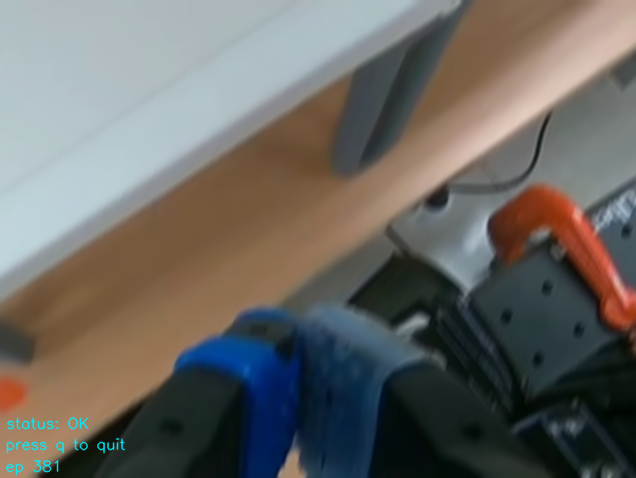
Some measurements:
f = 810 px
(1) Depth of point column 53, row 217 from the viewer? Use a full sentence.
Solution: The camera sees point column 53, row 217 at a depth of 25.7 centimetres.
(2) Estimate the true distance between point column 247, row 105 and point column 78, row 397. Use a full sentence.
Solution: From point column 247, row 105 to point column 78, row 397 it is 25.9 centimetres.
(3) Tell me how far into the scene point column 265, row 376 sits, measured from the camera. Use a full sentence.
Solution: Point column 265, row 376 has a depth from the camera of 11.4 centimetres.
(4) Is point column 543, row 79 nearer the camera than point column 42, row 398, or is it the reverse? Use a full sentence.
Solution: For point column 543, row 79 versus point column 42, row 398, closer to the camera is point column 42, row 398.
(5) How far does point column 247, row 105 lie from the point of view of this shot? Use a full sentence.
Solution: The distance between the lens and point column 247, row 105 is 27.4 centimetres.
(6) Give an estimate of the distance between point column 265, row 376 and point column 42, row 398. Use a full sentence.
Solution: distance from point column 265, row 376 to point column 42, row 398 is roughly 38.4 centimetres
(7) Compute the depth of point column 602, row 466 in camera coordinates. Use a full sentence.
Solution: The picture puts point column 602, row 466 at a depth of 41.6 centimetres.
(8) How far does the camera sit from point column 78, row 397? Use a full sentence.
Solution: Point column 78, row 397 is at a depth of 45.9 centimetres.
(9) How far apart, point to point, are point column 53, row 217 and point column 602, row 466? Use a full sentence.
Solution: The distance from point column 53, row 217 to point column 602, row 466 is 30.6 centimetres.
